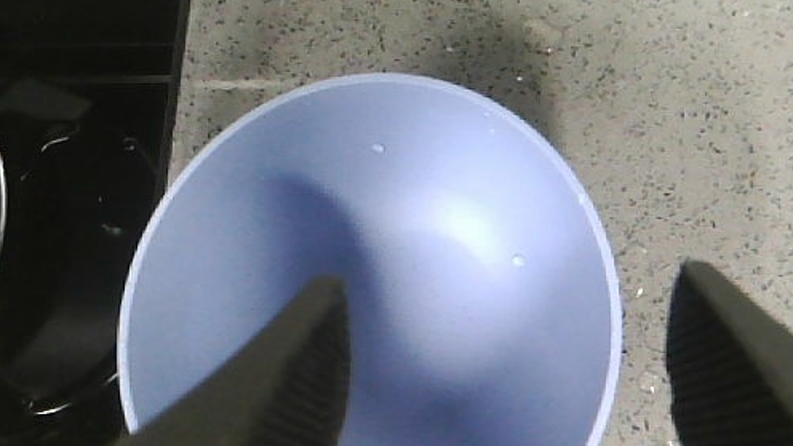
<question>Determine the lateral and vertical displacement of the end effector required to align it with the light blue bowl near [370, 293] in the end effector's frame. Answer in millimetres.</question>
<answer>Move 52 millimetres to the left and 95 millimetres down.</answer>
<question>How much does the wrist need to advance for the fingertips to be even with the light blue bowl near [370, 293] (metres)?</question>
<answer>0.153 metres or so.</answer>
